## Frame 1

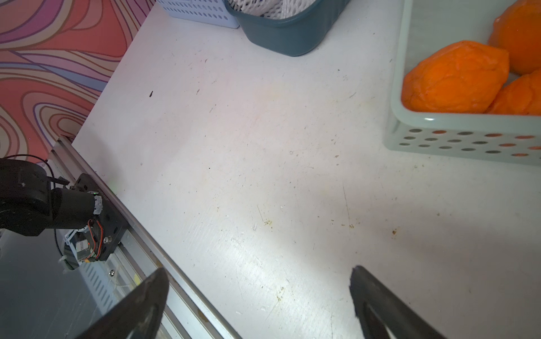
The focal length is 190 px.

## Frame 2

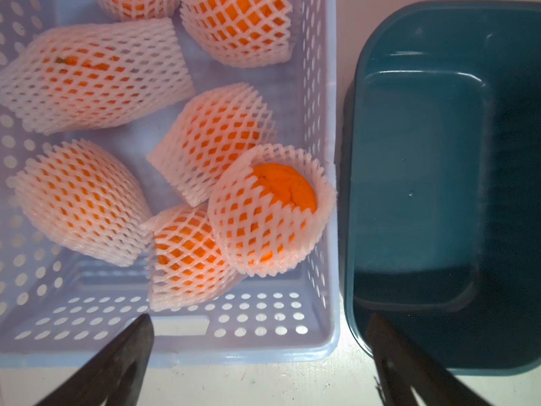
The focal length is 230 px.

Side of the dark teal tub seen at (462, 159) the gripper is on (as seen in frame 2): left
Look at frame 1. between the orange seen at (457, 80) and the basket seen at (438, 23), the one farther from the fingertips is the basket.
